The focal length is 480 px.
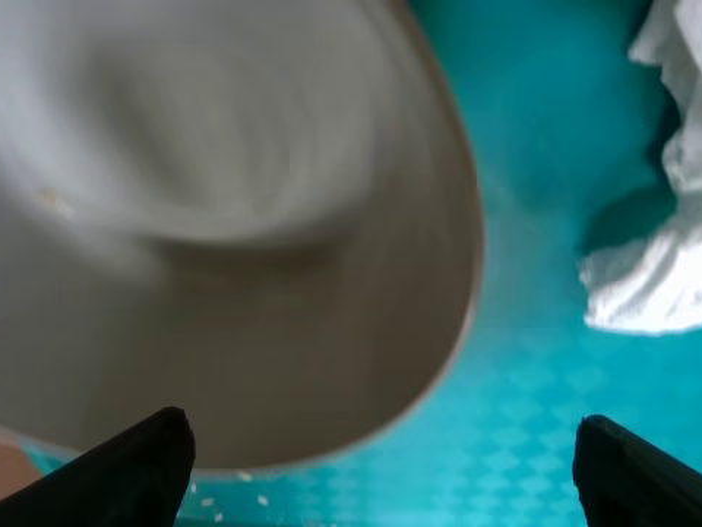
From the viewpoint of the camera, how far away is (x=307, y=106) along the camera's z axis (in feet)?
0.318

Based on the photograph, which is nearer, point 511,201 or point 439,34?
point 439,34

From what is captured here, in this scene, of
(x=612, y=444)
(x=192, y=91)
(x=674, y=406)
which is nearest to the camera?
(x=612, y=444)

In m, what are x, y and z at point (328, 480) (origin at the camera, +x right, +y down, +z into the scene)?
(-0.010, 0.094, 0.207)

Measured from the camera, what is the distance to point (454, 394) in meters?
0.159

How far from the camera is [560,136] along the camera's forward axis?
98 mm

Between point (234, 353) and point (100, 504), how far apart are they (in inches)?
2.16

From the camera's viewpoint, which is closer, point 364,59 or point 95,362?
point 364,59

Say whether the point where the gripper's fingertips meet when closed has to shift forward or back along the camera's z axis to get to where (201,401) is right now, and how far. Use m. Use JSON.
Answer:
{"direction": "forward", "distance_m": 0.022}

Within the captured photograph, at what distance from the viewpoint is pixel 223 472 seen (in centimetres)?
10.6

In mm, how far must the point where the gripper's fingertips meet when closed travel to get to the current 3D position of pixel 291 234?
52

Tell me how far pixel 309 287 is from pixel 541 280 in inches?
2.41

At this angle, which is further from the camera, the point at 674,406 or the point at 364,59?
the point at 674,406

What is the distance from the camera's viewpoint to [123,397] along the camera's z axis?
0.116 metres

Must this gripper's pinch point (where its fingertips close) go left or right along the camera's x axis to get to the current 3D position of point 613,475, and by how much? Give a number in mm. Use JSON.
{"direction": "right", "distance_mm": 38}

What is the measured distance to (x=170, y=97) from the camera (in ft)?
0.327

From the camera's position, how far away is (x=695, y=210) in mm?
87

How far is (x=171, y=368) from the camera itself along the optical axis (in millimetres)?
122

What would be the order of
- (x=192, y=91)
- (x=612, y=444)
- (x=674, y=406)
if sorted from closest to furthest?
1. (x=612, y=444)
2. (x=192, y=91)
3. (x=674, y=406)

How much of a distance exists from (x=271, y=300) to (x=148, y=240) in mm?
34

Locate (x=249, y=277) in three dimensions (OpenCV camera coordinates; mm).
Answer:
(-26, 4, 126)

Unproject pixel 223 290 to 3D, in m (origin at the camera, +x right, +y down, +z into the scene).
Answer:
(-0.033, 0.007, 0.127)

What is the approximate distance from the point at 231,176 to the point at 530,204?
6.9cm

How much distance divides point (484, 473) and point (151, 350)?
14.0cm

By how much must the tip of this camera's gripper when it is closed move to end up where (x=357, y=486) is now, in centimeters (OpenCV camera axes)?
(-0.3, 6.4, 11.3)

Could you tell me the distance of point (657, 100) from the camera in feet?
0.296

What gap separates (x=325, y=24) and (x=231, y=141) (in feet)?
0.107
